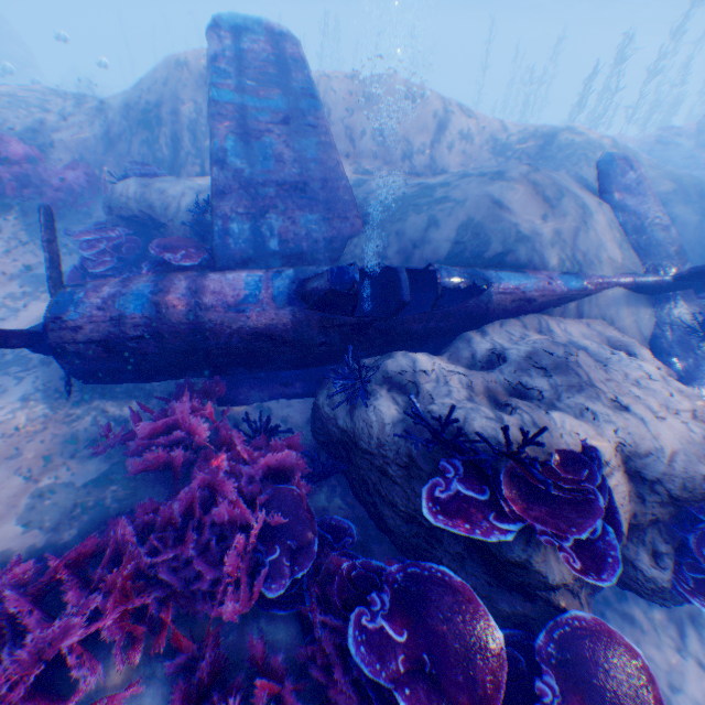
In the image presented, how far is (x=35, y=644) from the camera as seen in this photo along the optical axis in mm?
2562

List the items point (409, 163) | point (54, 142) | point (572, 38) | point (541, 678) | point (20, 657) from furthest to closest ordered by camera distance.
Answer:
1. point (572, 38)
2. point (54, 142)
3. point (409, 163)
4. point (541, 678)
5. point (20, 657)

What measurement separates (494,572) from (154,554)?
324 centimetres

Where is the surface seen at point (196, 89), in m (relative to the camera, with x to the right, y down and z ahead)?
(-4.02, -6.77, 9.09)

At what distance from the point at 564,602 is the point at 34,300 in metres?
8.86

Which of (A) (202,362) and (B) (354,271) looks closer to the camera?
(B) (354,271)

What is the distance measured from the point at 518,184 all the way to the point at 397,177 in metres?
3.43

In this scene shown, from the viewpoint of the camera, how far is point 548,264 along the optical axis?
17.0ft

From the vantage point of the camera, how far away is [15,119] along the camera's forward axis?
9.58 meters

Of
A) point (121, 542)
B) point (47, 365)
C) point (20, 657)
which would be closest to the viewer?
point (20, 657)

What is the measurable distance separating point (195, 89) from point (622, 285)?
10.6 metres

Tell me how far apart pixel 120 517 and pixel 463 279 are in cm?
467

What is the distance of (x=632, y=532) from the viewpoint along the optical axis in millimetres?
3326

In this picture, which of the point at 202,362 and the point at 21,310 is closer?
the point at 202,362

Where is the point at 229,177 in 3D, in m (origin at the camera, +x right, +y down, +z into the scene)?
(-2.14, -3.05, 6.15)

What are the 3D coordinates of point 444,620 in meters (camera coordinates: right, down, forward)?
(0.69, 2.02, 2.66)

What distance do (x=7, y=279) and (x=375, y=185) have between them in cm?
745

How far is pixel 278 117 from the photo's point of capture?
6.64m

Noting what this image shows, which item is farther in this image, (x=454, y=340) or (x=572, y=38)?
(x=572, y=38)

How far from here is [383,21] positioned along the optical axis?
64.7 m

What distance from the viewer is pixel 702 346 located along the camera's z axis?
5406 millimetres

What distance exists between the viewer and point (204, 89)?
909 cm

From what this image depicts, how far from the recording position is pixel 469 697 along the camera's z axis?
2400mm
